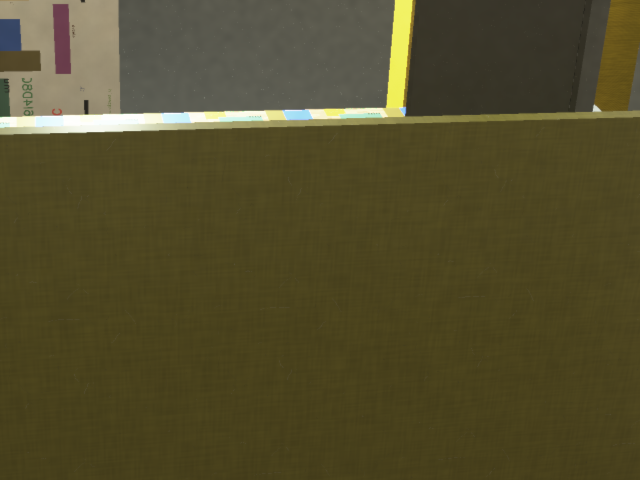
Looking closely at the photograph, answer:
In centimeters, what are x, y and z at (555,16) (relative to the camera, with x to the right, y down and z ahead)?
(33.2, -31.5, 180.0)

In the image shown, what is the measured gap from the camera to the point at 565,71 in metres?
1.827

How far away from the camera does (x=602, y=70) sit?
366.6 centimetres

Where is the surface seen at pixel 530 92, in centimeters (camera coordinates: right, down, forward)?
(30.7, -21.5, 186.1)

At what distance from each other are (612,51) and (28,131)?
2585mm

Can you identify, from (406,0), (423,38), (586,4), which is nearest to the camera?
(586,4)

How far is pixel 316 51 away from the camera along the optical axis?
5.461 meters

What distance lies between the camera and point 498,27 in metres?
1.840

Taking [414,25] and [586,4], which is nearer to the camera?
[586,4]

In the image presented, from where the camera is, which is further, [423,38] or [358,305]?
[423,38]

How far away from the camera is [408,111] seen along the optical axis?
195.6cm

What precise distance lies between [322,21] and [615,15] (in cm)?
241.4

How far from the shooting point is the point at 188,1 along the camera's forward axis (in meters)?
5.993

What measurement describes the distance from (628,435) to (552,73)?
1.712 ft

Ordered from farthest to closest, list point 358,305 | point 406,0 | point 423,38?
point 406,0 > point 423,38 > point 358,305

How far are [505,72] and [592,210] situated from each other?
381 mm

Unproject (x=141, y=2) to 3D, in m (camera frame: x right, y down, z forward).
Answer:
(-0.830, -1.104, 5.939)

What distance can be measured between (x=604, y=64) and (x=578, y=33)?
1.927 meters

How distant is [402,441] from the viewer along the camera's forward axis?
1.657 meters

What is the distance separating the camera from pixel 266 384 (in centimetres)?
157.2

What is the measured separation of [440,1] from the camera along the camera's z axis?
185.9cm

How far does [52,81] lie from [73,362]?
6.424ft
